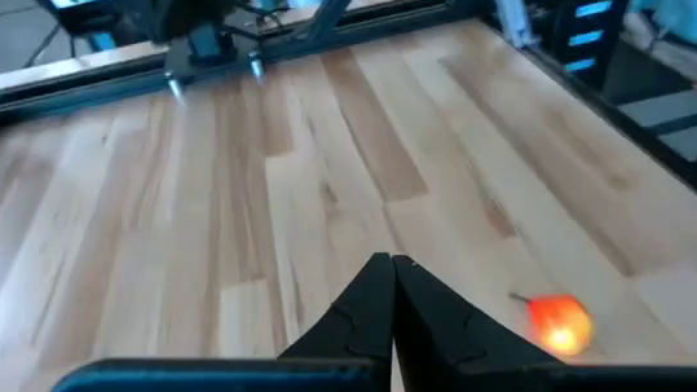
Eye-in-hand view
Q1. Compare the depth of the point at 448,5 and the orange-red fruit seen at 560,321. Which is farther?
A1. The point at 448,5.

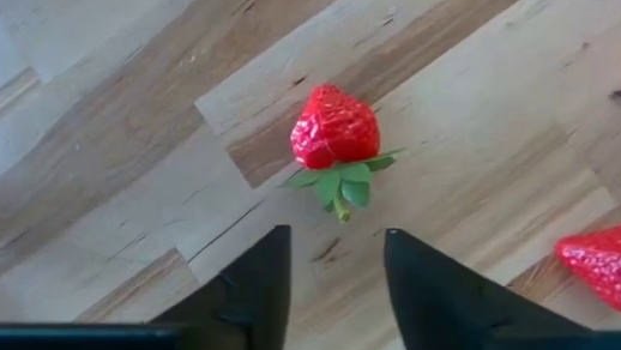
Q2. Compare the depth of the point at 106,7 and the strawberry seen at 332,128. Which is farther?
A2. The point at 106,7.

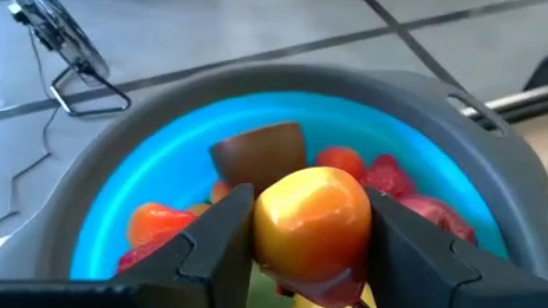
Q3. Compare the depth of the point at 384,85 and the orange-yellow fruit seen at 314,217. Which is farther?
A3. The point at 384,85.

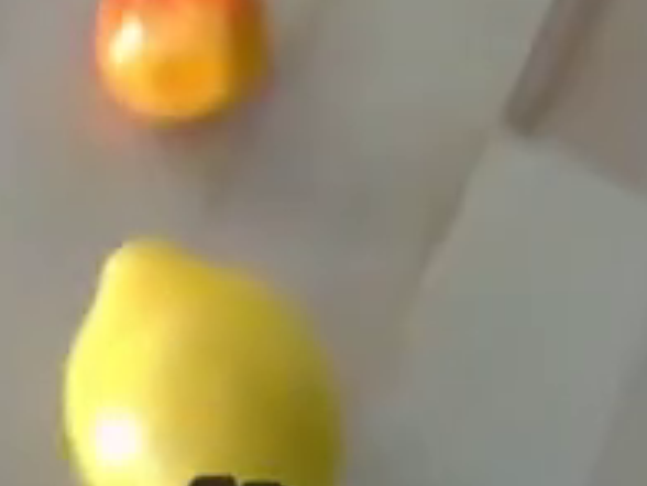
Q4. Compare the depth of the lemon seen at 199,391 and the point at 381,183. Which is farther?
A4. The point at 381,183.

